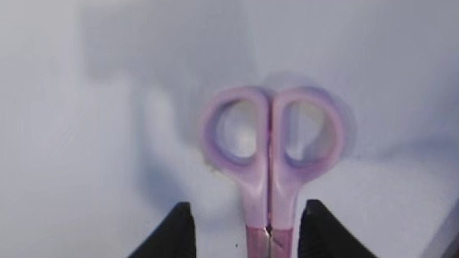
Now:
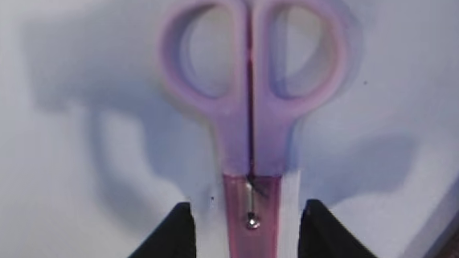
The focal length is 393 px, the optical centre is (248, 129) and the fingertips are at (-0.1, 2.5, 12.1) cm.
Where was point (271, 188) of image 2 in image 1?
[285, 240]
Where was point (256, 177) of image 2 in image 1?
[272, 229]
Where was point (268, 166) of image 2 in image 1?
[283, 221]
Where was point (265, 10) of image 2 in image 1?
[282, 105]
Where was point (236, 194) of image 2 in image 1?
[256, 243]
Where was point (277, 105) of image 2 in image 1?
[290, 173]
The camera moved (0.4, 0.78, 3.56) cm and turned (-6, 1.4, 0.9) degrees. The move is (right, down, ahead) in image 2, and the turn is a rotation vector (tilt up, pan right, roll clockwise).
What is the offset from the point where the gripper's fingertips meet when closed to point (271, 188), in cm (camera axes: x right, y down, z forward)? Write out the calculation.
Match in image 1: (285, 240)
Lens distortion: small
Corrected for the turn = (285, 240) rotated by (6, -1.4, -0.9) degrees = (276, 196)
Disparity in y = 196 - 188 = 8 px, too small to triangulate
Depth: about 12.5 cm
Right of the camera = (x - centre x) * depth / focal length = (271 - 248) * 12.5 / 393 = 0.7 cm
Down from the camera = (y - centre y) * depth / focal length = (188 - 129) * 12.5 / 393 = 1.9 cm
From the fingertips = (right, down, depth) - fingertips = (0.7, 1.9, 12.5) - (-0.1, 2.5, 12.1) = (0.8, -0.6, 0.4) cm
Between the fingers? maybe
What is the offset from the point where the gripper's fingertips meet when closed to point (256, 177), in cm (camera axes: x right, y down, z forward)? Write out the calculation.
Match in image 1: (272, 229)
Lens distortion: small
Corrected for the turn = (272, 229) rotated by (6, -1.4, -0.9) degrees = (263, 186)
Disparity in y = 186 - 177 = 9 px, too small to triangulate
Depth: about 12.3 cm
Right of the camera = (x - centre x) * depth / focal length = (256 - 248) * 12.3 / 393 = 0.3 cm
Down from the camera = (y - centre y) * depth / focal length = (177 - 129) * 12.3 / 393 = 1.5 cm
From the fingertips = (right, down, depth) - fingertips = (0.3, 1.5, 12.3) - (-0.1, 2.5, 12.1) = (0.4, -1.0, 0.2) cm
Between the fingers? maybe
